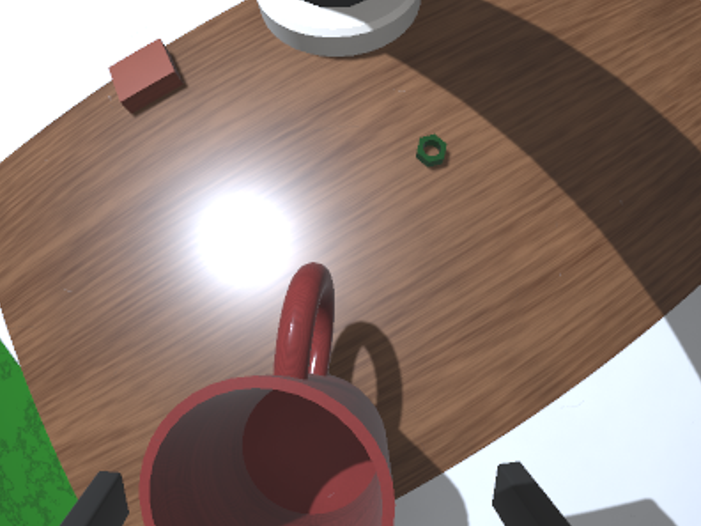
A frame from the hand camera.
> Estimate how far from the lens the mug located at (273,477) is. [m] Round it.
0.20
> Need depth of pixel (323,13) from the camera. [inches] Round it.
9
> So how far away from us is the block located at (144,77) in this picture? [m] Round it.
0.23
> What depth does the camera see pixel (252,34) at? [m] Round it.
0.25
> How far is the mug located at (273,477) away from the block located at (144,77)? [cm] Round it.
21
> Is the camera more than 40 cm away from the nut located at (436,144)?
no
